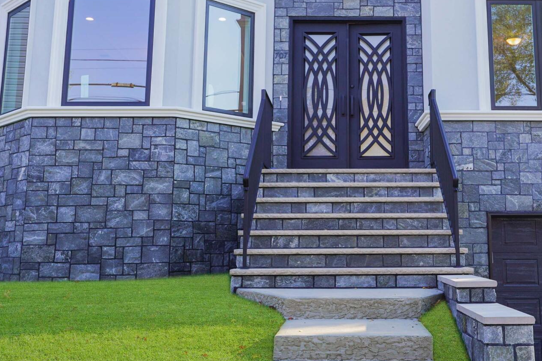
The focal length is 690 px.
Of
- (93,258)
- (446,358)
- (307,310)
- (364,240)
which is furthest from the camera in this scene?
(93,258)

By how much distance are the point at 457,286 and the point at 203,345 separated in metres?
1.83

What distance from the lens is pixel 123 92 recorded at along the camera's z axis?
8.32 metres

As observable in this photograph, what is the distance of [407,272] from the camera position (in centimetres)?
594

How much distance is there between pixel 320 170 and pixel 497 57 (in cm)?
245

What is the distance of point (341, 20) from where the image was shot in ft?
29.3

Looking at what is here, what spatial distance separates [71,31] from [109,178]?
1.89 metres

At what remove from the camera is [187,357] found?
4465 millimetres

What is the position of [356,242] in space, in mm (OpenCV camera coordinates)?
(831, 586, 6660)

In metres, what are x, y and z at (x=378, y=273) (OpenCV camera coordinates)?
(0.94, 0.79, 6.01)

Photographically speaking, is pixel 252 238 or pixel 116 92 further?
pixel 116 92

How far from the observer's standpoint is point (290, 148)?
898cm

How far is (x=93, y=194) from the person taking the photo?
806cm

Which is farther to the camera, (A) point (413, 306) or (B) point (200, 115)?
(B) point (200, 115)

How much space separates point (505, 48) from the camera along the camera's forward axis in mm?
7790

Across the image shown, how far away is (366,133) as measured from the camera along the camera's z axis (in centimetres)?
884

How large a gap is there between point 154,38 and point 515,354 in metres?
5.78

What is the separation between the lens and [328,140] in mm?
8914

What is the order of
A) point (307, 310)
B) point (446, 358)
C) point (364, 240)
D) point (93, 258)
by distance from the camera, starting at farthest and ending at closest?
point (93, 258)
point (364, 240)
point (307, 310)
point (446, 358)

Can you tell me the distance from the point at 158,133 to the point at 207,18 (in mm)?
1604

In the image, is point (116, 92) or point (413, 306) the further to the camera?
point (116, 92)

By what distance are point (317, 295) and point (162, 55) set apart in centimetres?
396

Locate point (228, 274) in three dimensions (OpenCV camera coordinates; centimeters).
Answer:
(-43, 100, 777)
